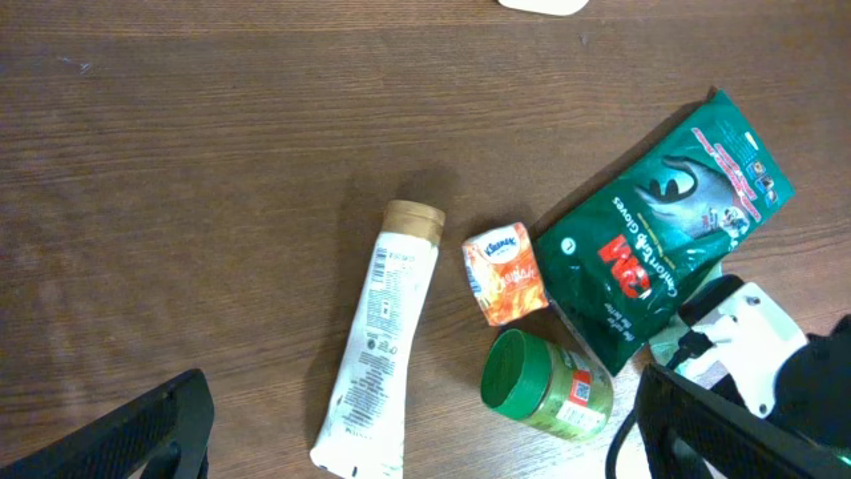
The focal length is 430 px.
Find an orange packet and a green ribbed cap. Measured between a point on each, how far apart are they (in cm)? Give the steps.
Orange packet: pixel (503, 274), depth ≈ 35.3 cm
Green ribbed cap: pixel (519, 366), depth ≈ 31.7 cm
Gap in the image plane ≈ 6.5 cm
Depth gap = 35.3 − 31.7 = 3.6 cm
Distance = √(gap in the image plane² + depth gap²) = √(6.5² + 3.6²) = 7.4 cm
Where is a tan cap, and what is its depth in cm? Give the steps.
Position in the image: (412, 218)
Edge pixels: (384, 212), (442, 227)
Apparent size = √((442 − 384)² + (227 − 212)²) = 60 px
Real size ≈ 4.6 cm
Depth = focal length × real size / apparent size = 430 × 4.6 / 60 = 33.0 cm
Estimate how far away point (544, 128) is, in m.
0.408
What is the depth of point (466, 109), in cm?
39.0
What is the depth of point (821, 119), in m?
0.498
